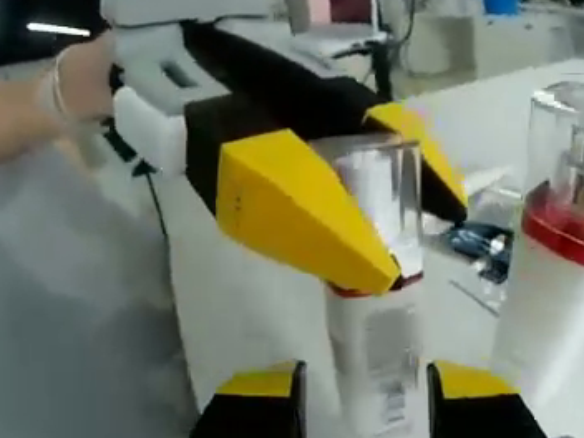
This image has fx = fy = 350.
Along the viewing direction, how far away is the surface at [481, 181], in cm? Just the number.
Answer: 30.7
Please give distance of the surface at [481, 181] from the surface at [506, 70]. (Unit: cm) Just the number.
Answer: 263.2
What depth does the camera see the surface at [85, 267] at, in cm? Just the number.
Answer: 29.7
